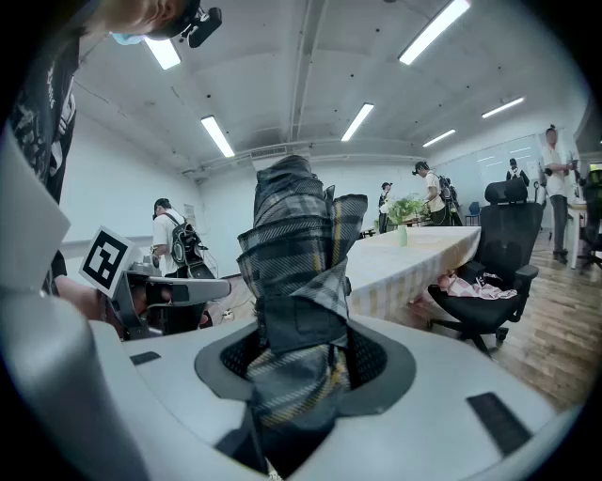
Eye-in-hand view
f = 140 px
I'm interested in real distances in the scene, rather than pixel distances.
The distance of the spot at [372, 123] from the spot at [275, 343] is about 5.61 m.
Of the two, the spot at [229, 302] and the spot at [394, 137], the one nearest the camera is the spot at [229, 302].
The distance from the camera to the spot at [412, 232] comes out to 1.10 m.
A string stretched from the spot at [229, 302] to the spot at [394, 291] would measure 2.66 m.
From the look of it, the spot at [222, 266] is 4.00 m from the camera.
